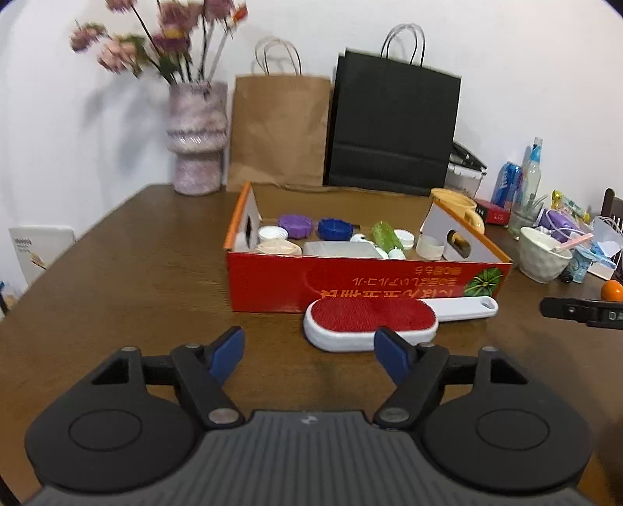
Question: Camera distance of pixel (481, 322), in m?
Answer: 0.308 m

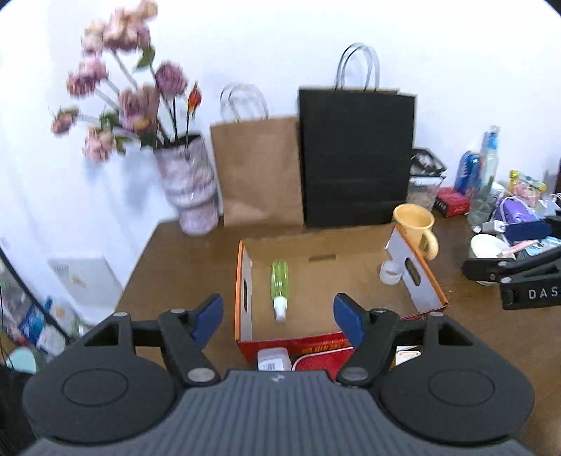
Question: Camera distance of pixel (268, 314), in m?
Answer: 0.455 m

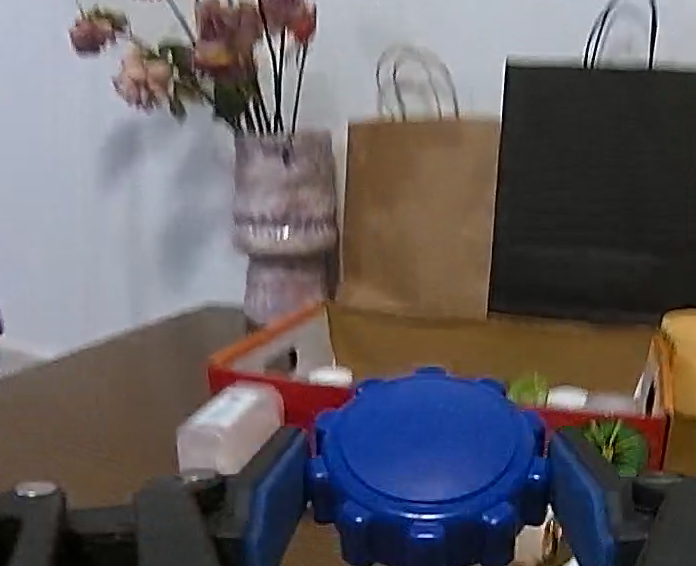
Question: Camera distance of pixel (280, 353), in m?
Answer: 0.655 m

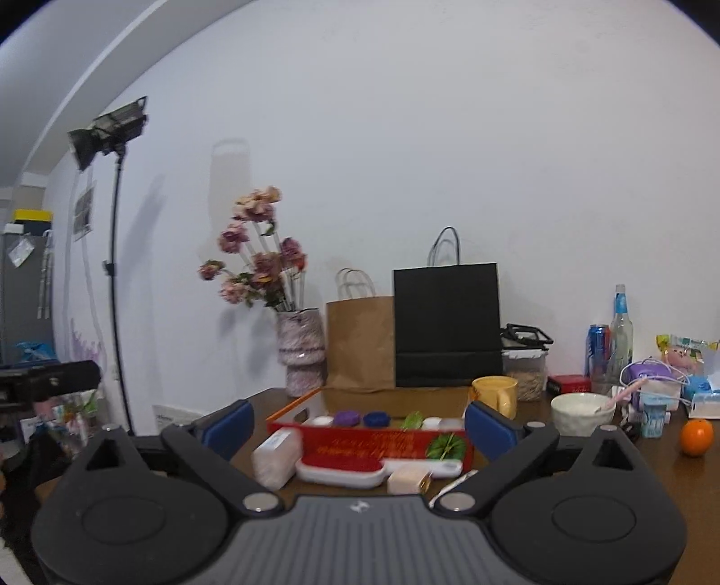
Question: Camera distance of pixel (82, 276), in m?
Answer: 1.589 m

